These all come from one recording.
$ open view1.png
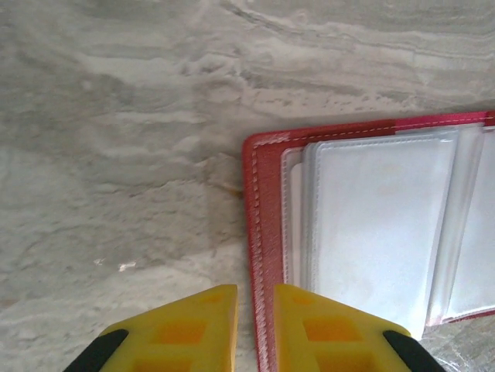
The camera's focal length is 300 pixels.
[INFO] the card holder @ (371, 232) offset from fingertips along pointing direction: 1.0 inches
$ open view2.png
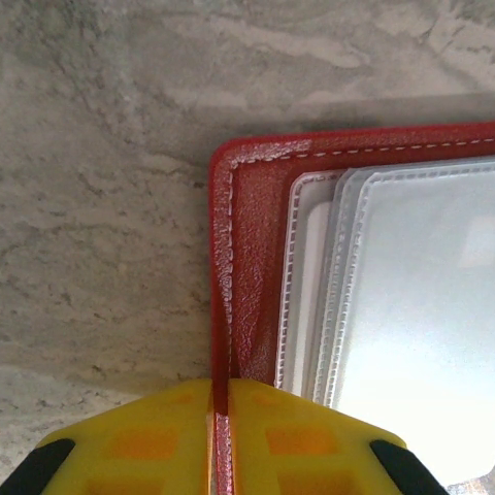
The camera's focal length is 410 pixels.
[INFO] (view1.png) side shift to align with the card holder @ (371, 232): Right 1.7 inches
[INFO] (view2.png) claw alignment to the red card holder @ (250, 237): Right 0.2 inches and up 1.6 inches
